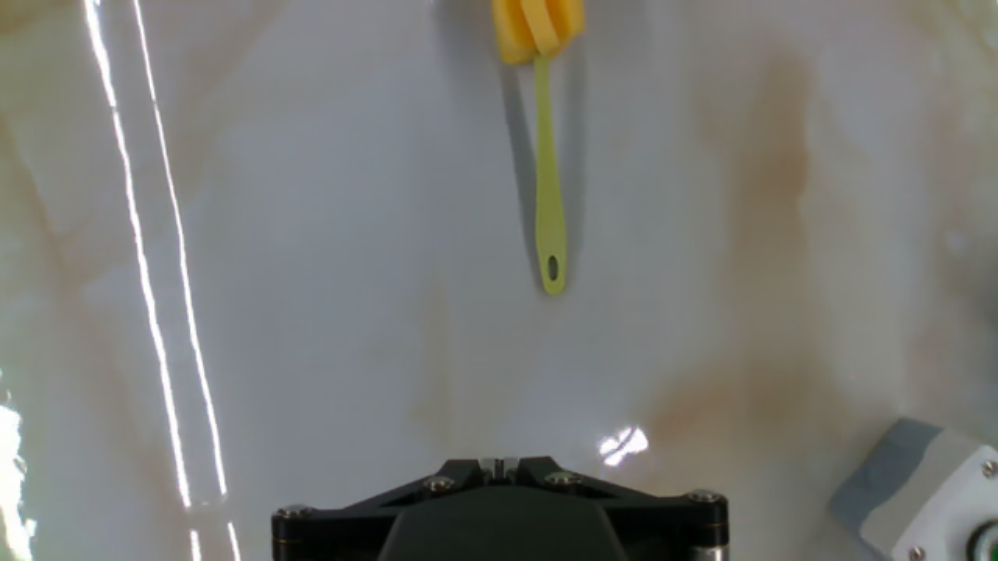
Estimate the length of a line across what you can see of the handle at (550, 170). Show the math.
Actual size: about 11.3 cm
Edges: (550, 95), (550, 293)
Size in the image = 293 - 95 = 198 px
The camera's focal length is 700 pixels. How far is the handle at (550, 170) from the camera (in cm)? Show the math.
Depth = focal length * actual size / size in the image = 700 * 11.3 / 198 = 39.9 cm
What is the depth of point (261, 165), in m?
0.406
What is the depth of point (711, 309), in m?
0.399
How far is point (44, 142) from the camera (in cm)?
41.0
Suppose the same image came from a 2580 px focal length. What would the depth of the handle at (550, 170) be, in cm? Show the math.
Depth = focal length * actual size / size in the image = 2580 * 11.3 / 198 = 147.2 cm
